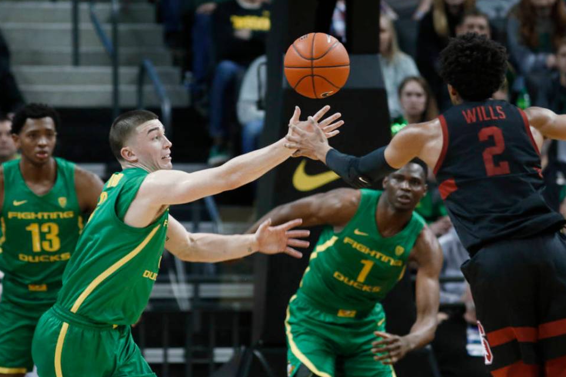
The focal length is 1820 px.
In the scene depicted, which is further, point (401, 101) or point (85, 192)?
point (401, 101)

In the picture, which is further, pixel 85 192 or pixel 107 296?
pixel 85 192

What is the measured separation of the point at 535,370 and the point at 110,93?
481 inches

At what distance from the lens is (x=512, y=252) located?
8457mm

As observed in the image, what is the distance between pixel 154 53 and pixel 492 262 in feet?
42.6

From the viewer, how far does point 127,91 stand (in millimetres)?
20131

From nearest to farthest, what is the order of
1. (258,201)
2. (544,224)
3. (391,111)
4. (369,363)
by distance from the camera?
(544,224) → (369,363) → (258,201) → (391,111)

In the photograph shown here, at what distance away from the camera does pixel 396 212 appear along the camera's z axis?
40.1 ft

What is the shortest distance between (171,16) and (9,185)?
8.88 metres

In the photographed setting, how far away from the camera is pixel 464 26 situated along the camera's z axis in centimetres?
1773

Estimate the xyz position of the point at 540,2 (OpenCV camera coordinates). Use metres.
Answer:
(2.62, -1.90, 18.51)

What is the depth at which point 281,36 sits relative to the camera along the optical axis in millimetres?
13677

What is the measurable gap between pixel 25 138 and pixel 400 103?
5269mm

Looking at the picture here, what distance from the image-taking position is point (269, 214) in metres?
12.7

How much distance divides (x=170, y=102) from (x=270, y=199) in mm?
6684

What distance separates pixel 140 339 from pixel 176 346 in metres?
0.80

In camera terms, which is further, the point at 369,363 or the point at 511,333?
the point at 369,363

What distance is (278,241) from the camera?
9.54m

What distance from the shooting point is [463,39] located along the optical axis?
8.92 m

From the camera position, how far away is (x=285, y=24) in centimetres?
1360

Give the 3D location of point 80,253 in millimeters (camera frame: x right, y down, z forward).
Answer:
(-999, 321, 8999)

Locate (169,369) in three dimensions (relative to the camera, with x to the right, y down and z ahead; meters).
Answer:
(-0.93, 1.49, 14.98)

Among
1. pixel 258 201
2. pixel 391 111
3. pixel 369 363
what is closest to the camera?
pixel 369 363
